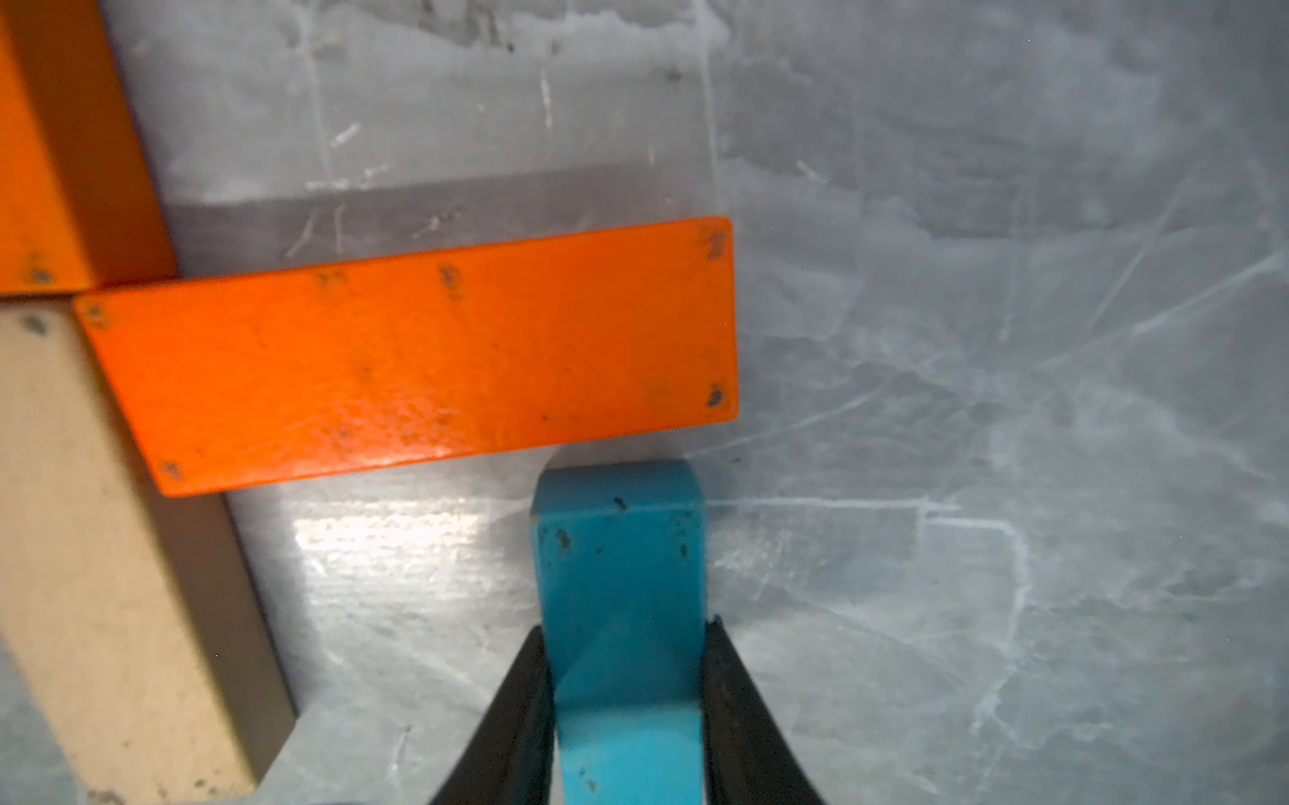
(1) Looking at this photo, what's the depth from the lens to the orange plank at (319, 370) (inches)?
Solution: 2.6
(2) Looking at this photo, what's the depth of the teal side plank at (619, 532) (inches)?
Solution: 3.0
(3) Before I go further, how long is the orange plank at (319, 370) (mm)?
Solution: 91
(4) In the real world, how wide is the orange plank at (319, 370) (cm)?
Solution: 2.9
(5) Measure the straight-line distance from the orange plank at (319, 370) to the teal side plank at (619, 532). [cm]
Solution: 5.2
